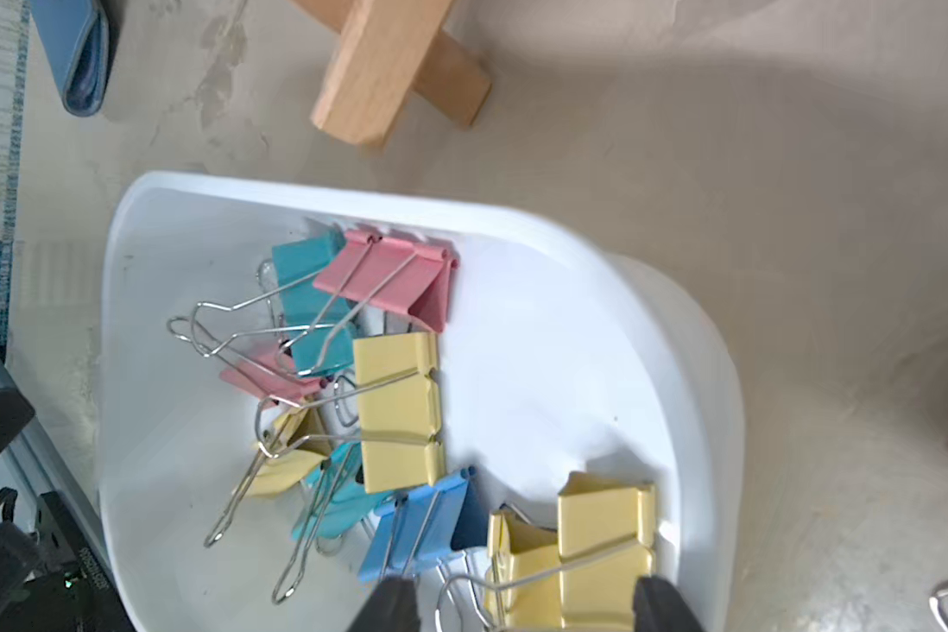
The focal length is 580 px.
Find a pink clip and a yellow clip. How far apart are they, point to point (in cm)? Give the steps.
Pink clip: at (388, 271), depth ≈ 19.5 cm
Yellow clip: at (405, 407), depth ≈ 20.2 cm
Difference in the image plane ≈ 4.4 cm
Depth difference = 20.2 - 19.5 = 0.7 cm
Straight-line distance = sqrt(difference in the image plane^2 + depth difference^2) = sqrt(4.4^2 + 0.7^2) = 4.5 cm
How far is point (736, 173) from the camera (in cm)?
15.1
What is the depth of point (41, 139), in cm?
47.1
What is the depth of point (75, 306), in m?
0.436
